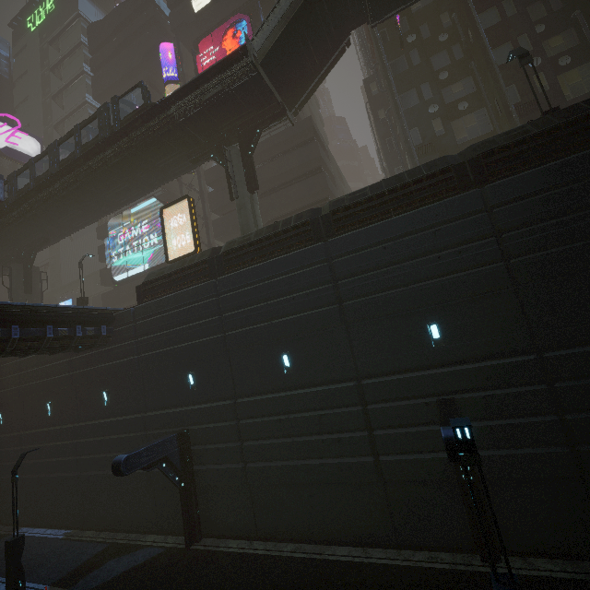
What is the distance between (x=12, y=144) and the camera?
4738 cm

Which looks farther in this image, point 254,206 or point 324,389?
point 254,206

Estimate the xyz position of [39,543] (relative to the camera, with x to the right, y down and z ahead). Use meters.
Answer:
(-14.47, 14.05, 16.69)

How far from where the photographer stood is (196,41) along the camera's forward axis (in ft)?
104

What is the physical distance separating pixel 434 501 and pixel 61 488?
70.2 ft

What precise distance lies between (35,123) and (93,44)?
936 inches

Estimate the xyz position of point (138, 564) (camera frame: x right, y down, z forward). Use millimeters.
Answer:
(-6803, 11740, 12844)

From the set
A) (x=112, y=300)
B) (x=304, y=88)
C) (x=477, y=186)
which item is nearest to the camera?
(x=477, y=186)

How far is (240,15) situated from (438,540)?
133 feet

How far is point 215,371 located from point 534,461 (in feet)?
41.8

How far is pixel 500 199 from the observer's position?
33.7 feet

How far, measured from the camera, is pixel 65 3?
174 ft

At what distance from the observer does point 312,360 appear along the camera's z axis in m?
12.7

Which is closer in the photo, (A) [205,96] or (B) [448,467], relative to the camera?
(B) [448,467]

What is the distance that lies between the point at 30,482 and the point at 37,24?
80079 millimetres

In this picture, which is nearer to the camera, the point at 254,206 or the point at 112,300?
the point at 254,206

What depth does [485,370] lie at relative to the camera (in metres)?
9.98

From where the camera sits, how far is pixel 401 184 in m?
12.1

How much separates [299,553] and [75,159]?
89.3ft

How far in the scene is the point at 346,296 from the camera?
12.1 meters

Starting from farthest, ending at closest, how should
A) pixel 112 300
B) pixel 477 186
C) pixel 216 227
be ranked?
pixel 112 300 → pixel 216 227 → pixel 477 186

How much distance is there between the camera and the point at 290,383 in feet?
42.6

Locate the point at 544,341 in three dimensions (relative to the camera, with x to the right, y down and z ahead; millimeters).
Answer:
(8103, 1513, 9586)
